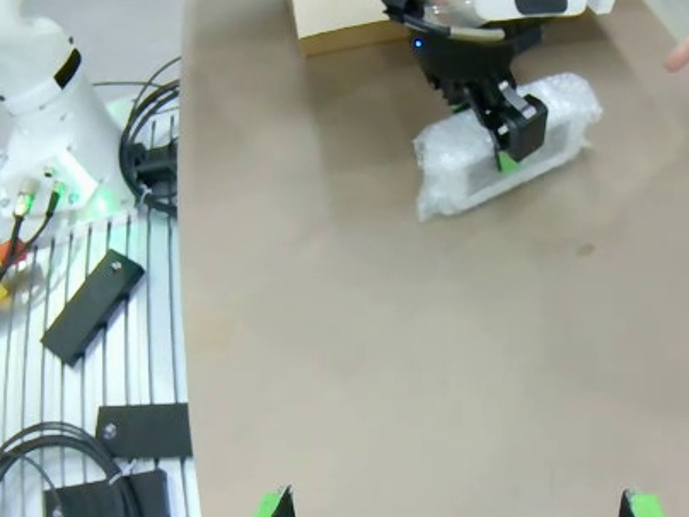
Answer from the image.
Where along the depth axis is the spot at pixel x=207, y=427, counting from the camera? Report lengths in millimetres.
Maybe 473 millimetres.

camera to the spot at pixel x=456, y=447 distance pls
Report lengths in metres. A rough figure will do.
Its depth is about 0.44 metres.

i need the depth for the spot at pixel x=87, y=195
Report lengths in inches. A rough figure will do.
Roughly 31 inches.

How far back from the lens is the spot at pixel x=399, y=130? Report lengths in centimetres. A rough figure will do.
Somewhere near 61 centimetres.

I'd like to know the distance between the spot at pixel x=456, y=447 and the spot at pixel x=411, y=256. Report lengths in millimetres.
172 millimetres

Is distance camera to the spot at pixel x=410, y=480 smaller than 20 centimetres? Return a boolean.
false

